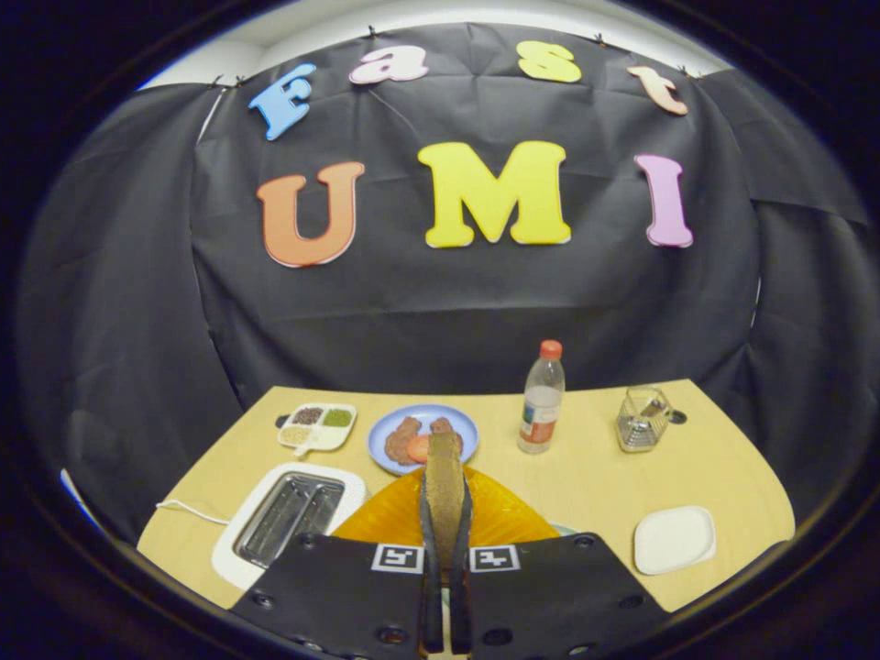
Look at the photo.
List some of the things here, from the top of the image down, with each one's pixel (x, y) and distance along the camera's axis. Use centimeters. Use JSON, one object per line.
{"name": "yellow letter", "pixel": [529, 179], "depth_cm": 60.3}
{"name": "purple letter", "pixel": [668, 227], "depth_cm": 58.3}
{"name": "orange letter", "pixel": [282, 241], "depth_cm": 67.0}
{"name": "plastic bottle", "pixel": [544, 384], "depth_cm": 42.1}
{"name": "blue plate", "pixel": [461, 423], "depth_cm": 55.4}
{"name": "white divided tray", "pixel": [302, 437], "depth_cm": 50.7}
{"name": "brown meat piece", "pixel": [396, 444], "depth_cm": 49.7}

